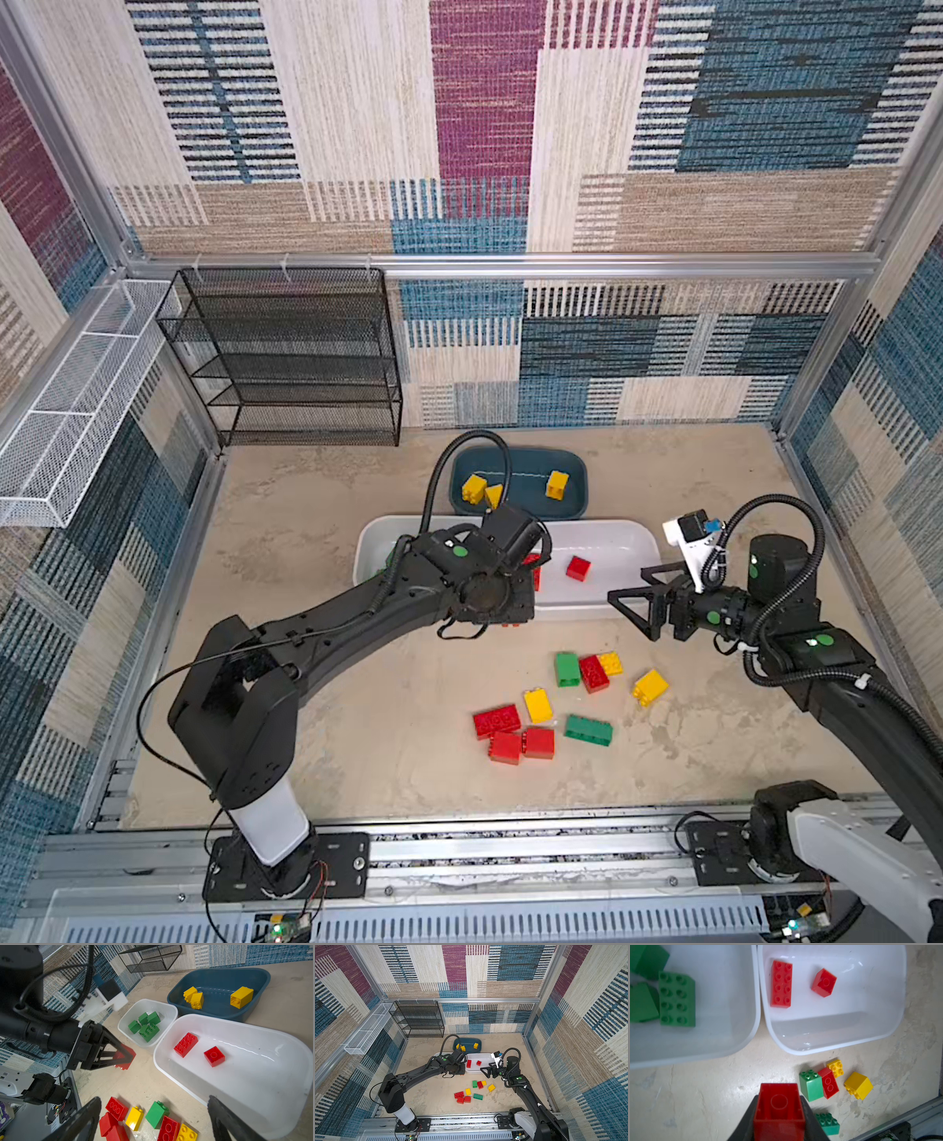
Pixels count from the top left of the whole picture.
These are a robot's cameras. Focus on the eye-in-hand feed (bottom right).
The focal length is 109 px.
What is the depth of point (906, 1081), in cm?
32.0
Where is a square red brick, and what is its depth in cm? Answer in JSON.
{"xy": [779, 1097], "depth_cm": 8.8}
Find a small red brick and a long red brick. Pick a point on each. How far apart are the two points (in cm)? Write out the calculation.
Small red brick: pixel (824, 982), depth ~ 19.3 cm
Long red brick: pixel (781, 984), depth ~ 17.6 cm
Gap across the image ~ 7.7 cm
Depth gap = 19.3 - 17.6 = 1.7 cm
Straight-line distance = sqrt(gap across the image**2 + depth gap**2) = sqrt(7.7**2 + 1.7**2) = 7.9 cm
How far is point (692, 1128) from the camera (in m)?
0.184
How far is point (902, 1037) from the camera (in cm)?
29.9
